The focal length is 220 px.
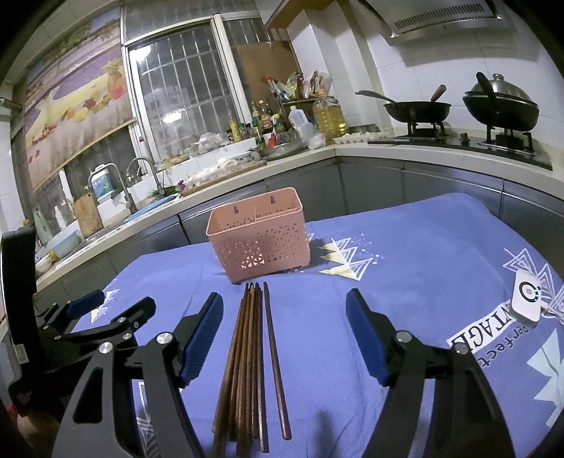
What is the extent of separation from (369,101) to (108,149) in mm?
1691

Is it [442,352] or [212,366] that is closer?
[442,352]

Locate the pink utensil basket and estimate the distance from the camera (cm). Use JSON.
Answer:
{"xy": [259, 240], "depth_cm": 34.7}

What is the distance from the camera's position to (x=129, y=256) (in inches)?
28.93

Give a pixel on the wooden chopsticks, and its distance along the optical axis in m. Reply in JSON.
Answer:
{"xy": [252, 356], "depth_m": 0.234}

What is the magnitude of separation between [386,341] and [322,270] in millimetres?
286

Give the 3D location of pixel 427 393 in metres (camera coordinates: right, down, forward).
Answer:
(0.140, 0.149, 0.137)

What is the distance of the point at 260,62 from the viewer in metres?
1.15

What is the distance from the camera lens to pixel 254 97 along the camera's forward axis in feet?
4.04

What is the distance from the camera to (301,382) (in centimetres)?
19.7

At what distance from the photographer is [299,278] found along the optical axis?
1.147 feet

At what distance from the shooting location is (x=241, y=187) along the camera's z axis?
0.83 m

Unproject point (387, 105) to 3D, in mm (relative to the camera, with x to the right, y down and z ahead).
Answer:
(418, -550, 678)

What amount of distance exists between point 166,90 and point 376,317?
1.76 meters

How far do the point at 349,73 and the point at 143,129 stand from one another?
1379 millimetres

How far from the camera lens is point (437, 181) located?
20.38 inches

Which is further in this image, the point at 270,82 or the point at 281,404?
the point at 270,82

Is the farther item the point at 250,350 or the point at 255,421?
the point at 250,350

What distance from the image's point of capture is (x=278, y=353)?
0.780ft
